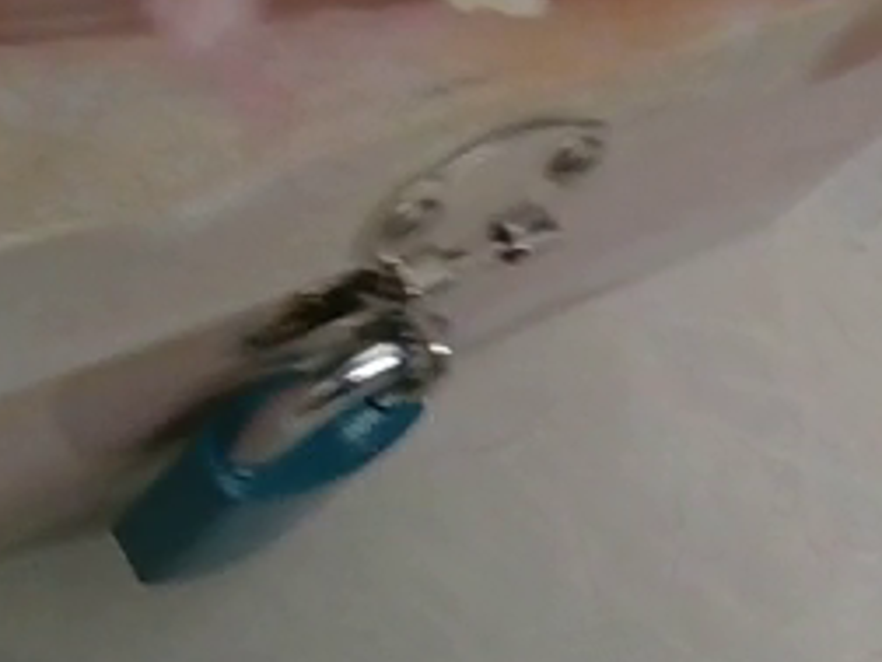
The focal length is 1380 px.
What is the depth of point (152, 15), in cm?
7.9
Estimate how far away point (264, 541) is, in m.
0.150
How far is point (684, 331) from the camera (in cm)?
20.6
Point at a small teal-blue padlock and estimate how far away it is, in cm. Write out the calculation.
Pixel: (309, 425)
Endpoints: (239, 394), (318, 497)
Size in the image = √((318 - 239)² + (497 - 394)²) = 130 px
True size ≈ 1.2 cm
Distance = focal length · true size / size in the image = 1380 · 1.2 / 130 = 12.7 cm
